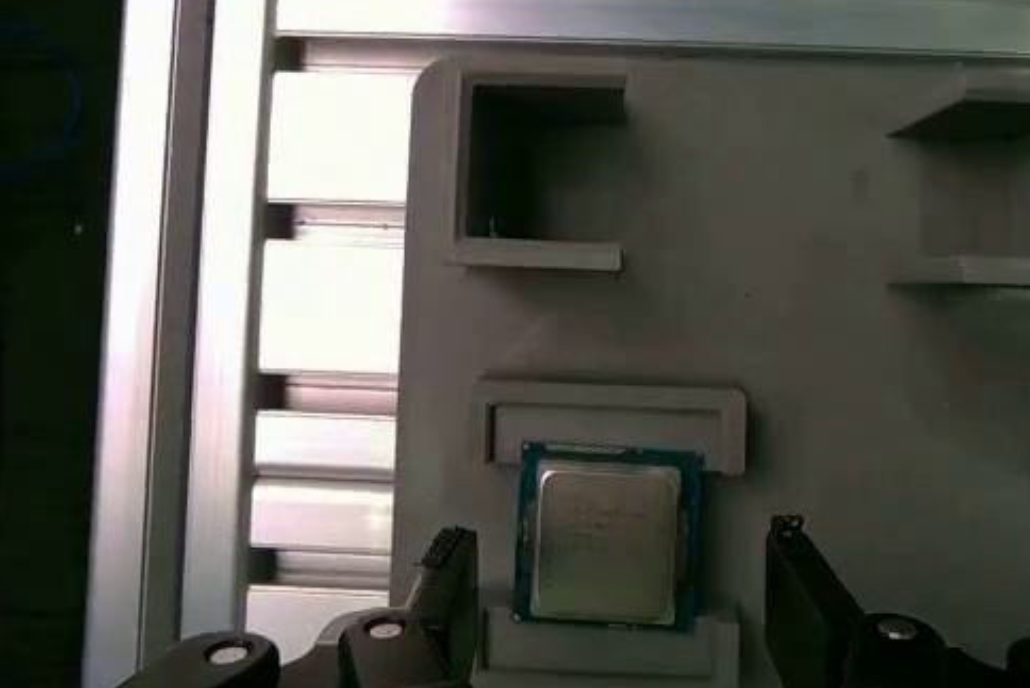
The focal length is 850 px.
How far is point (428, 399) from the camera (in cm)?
18.9
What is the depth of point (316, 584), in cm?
19.6
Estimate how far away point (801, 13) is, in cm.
19.9
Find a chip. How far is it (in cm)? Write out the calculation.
Location: (605, 514)
Endpoints: (517, 531), (696, 540)
Size in pixels = sqrt((696 - 517)^2 + (540 - 531)^2) = 179 px
Actual size: about 3.7 cm
Distance = focal length * actual size / size in pixels = 850 * 3.7 / 179 = 17.6 cm
